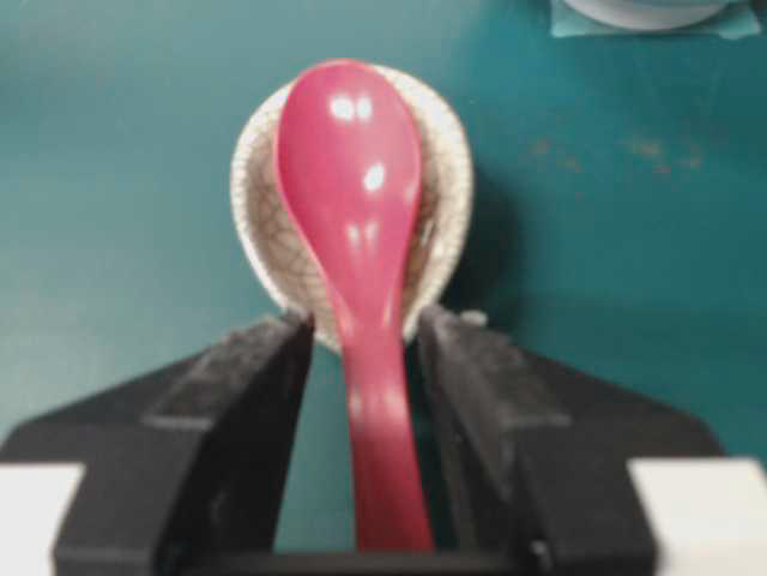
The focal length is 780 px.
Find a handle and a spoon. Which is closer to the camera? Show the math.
Handle: pixel (381, 449), depth ≈ 16.2 cm
Spoon: pixel (348, 147), depth ≈ 20.5 cm
Compare the depths: 16.2 < 20.5
Answer: handle
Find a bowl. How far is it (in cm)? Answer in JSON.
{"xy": [281, 261], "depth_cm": 19.7}
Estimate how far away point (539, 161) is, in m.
0.232
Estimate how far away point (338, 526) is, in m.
0.182
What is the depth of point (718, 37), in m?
0.252
